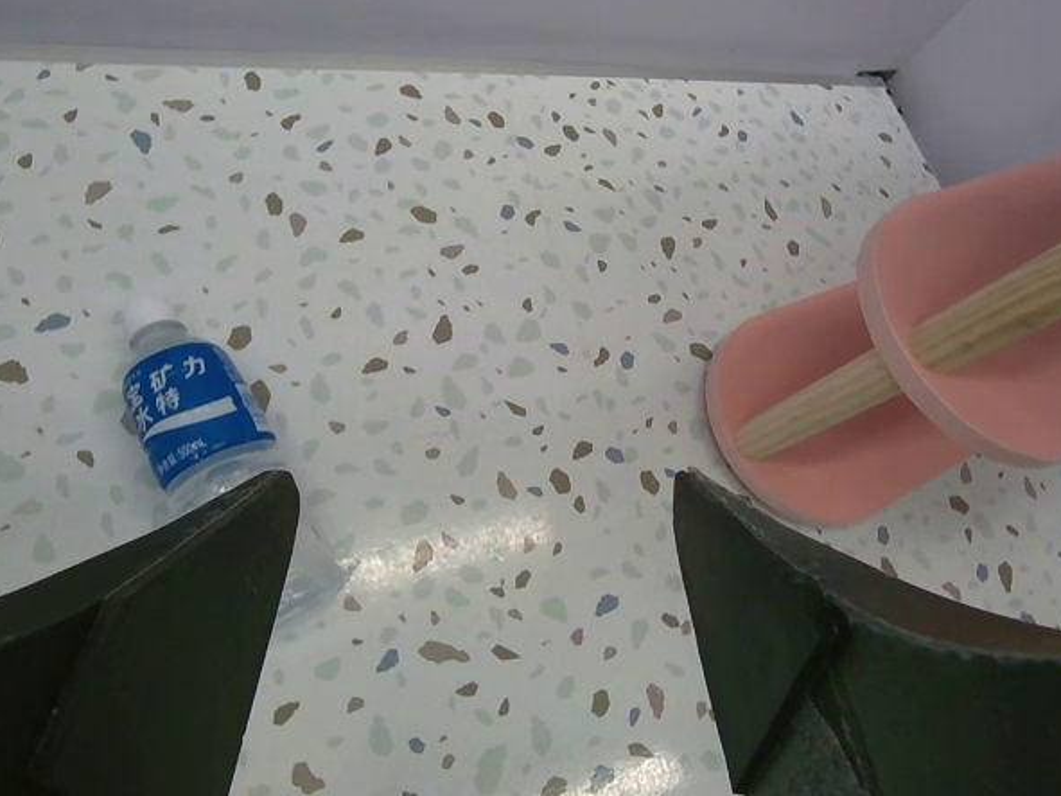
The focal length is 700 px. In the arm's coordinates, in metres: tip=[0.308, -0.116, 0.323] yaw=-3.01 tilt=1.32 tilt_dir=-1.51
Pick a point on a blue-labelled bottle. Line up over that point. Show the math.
Blue-labelled bottle: at (205, 432)
Spot straight below the gripper: (351, 637)
Gap right in the image ≈ -0.093 m
Gap up in the image ≈ 0.094 m
Image right, in the arm's axes = (cos(yaw), sin(yaw)) = (cos(-3.01), sin(-3.01)) = (-0.991, -0.131)
Image up, in the arm's axes = (-sin(yaw), cos(yaw)) = (0.131, -0.991)
Move = gap right · image right + gap up · image up = -0.093 · (-0.991, -0.131) + 0.094 · (0.131, -0.991) = (0.104, -0.081) m
Target = tip + move = (0.308, -0.116) + (0.104, -0.081) = (0.412, -0.197) m
Length of the move = √(0.104² + (-0.081)²) = 0.132 m
Lined up before the move (within 0.02 m)? 0.132 ≥ 0.02, so no
